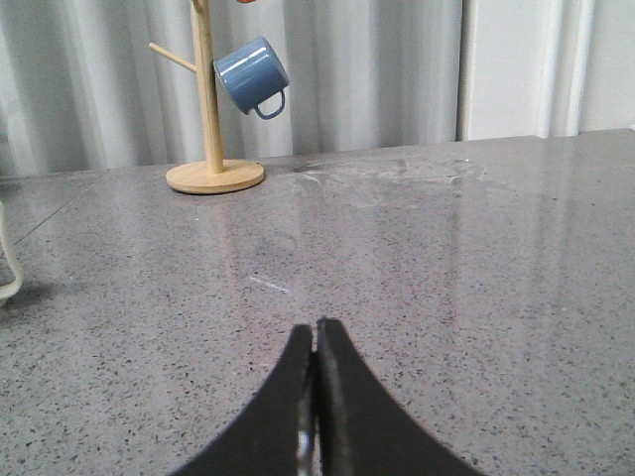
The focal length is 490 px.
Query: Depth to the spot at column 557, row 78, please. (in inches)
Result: 29.6 inches
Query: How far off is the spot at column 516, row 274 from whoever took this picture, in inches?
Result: 14.3 inches
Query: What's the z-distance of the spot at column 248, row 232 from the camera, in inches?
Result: 18.6 inches
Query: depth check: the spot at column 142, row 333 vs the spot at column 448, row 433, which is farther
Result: the spot at column 142, row 333
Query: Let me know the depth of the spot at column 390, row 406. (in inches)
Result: 3.1 inches
